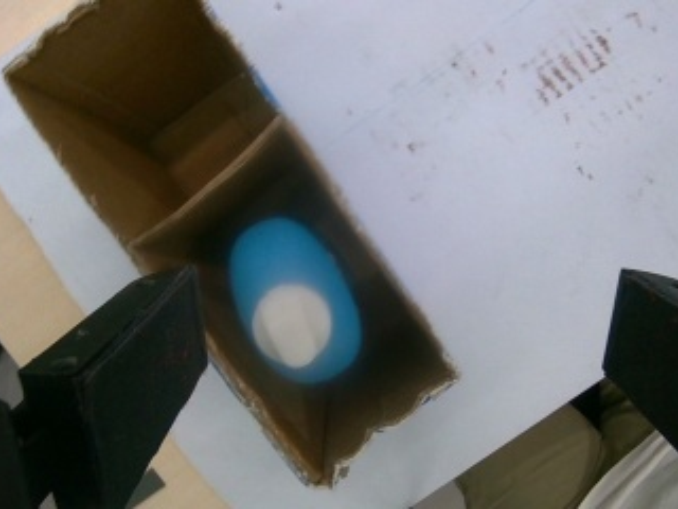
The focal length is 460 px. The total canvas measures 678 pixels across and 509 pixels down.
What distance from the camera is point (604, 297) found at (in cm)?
37.9

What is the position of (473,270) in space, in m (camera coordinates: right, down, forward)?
(0.113, 0.013, 0.381)

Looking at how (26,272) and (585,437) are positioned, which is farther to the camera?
(585,437)

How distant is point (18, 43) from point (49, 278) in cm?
20.0

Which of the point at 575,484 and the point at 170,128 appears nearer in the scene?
the point at 170,128

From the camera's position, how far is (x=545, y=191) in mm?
377

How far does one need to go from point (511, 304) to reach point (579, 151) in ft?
0.46

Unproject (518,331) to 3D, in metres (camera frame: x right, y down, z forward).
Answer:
(0.151, 0.065, 0.382)

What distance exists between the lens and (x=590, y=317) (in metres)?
0.38

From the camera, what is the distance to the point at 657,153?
373mm

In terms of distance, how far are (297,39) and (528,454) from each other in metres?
0.48

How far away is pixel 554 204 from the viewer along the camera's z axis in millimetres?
377

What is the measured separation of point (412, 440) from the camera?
389mm

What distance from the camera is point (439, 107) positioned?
1.233ft

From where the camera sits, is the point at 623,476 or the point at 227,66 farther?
the point at 623,476

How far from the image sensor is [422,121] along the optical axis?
1.236 feet

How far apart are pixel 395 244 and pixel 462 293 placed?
0.07 meters

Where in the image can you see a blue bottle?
[295, 304]
